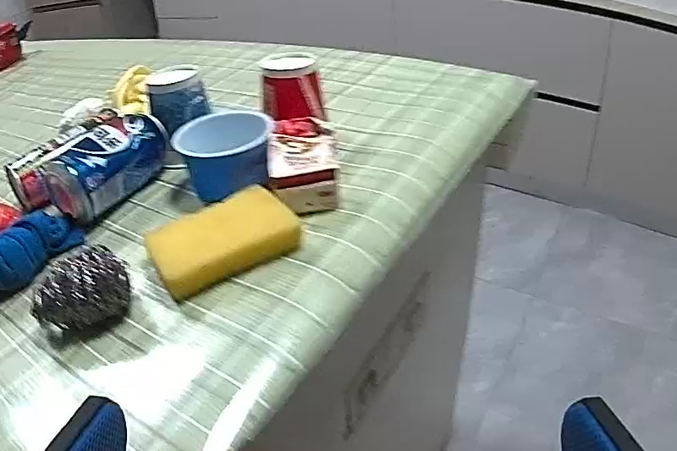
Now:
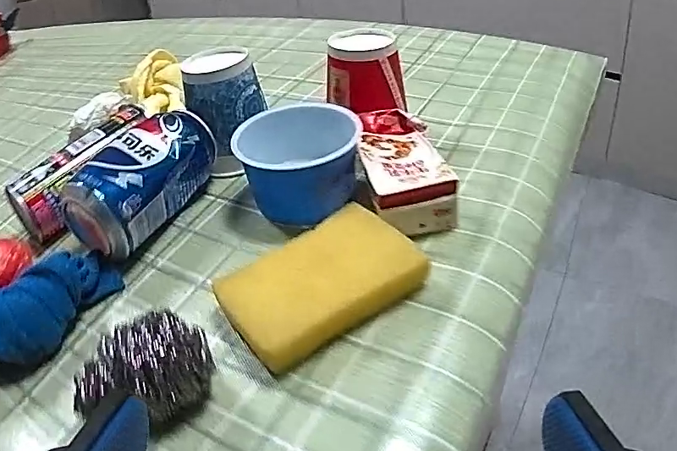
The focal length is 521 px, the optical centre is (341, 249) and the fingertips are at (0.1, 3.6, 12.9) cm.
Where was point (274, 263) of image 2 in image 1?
[186, 222]
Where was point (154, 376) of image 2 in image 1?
[87, 288]
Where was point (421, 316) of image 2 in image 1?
[290, 267]
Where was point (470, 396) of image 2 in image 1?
[315, 324]
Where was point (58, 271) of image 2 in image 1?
[37, 224]
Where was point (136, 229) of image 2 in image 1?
[98, 199]
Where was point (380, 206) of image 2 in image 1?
[276, 187]
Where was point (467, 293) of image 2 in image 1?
[331, 253]
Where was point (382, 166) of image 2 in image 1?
[284, 158]
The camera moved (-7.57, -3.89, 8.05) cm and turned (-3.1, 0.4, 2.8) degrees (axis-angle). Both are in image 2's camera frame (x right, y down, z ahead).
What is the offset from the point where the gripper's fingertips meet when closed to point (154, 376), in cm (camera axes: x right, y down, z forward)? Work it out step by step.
Same point in image 1: (87, 288)
Lens distortion: large, but it has little effect on this depth
Without the rotation = (87, 288) rotated by (3.1, -0.4, -2.8) degrees = (85, 272)
Disparity in y = 272 - 376 = -104 px
Pixels from centre = 272 - 249 = 23 px
Depth = (focal length × move down - pixels from centre × move ahead) / disparity = (521 × (-3.89) - 23 × 8.05) / (-104) = (-2026.69 - 185.15) / (-104) = -2211.84 / (-104) = 21.3 cm
Right of the camera ≈ -8.2 cm
Down from the camera ≈ 5.6 cm
Offset = (right, down, depth) - fingertips = (-8.2, 5.6, 21.3) - (0.1, 3.6, 12.9) = (-8.3, 2.0, 8.4) cm
Between the fingers? no
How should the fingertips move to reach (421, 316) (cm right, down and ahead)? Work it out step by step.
Same point in image 1: (290, 267)
Lens distortion: small
Without the rotation = (290, 267) rotated by (3.1, -0.4, -2.8) degrees = (287, 241)
Disparity in x = 287 - 421 = -134 px
Pixels from centre = 287 - 341 = -54 px
Depth = (focal length × move right - pixels from centre × move ahead) / disparity = (521 × (-7.57) - (-54) × 8.05) / (-134) = (-3943.97 - (-434.7)) / (-134) = -3509.27 / (-134) = 26.2 cm
Right of the camera = (x - centre x) × depth / focal length = (421 - 341) × 26.2 / 521 = 4.0 cm
Down from the camera = (y - centre y) × depth / focal length = (316 - 249) × 26.2 / 521 = 3.4 cm
Offset = (right, down, depth) - fingertips = (4.0, 3.4, 26.2) - (0.1, 3.6, 12.9) = (3.9, -0.2, 13.3) cm
Between the fingers? no
